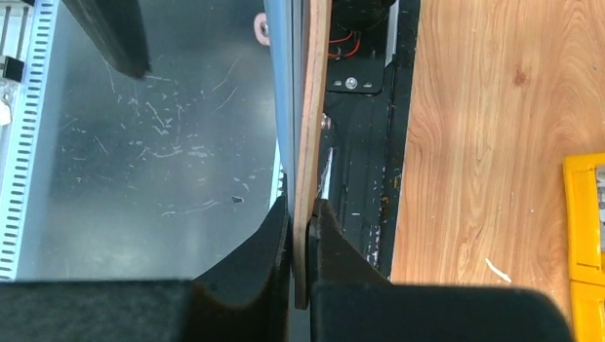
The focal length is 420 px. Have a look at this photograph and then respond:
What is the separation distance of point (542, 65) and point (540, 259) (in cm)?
20.7

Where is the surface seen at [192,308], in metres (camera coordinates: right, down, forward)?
(-0.009, 0.011, 0.036)

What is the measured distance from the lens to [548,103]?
0.43 metres

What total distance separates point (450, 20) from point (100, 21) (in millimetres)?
441

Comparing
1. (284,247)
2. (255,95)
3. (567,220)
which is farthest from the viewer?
(255,95)

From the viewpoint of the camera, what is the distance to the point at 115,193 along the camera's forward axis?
1.786ft

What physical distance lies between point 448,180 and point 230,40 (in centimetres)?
31.1

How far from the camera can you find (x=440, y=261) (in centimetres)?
45.0

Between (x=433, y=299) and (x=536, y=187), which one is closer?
(x=433, y=299)

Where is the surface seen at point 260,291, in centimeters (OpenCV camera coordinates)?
(-0.7, 1.9, 6.8)

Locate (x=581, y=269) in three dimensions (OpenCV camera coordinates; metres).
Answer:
(0.263, 0.093, 0.386)

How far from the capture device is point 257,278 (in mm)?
78

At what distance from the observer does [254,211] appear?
1.642 ft

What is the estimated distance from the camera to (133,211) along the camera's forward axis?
537mm

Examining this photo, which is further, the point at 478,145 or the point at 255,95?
the point at 255,95

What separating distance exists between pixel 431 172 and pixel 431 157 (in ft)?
0.06

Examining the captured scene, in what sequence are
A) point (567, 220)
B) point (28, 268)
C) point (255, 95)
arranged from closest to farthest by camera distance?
point (567, 220)
point (255, 95)
point (28, 268)

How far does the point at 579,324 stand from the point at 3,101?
74.7 centimetres

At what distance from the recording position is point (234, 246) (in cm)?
50.4

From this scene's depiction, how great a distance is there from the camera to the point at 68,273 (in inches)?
21.77

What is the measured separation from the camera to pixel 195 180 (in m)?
0.52

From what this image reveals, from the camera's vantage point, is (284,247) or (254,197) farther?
(254,197)

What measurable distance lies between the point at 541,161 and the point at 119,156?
50.0 cm
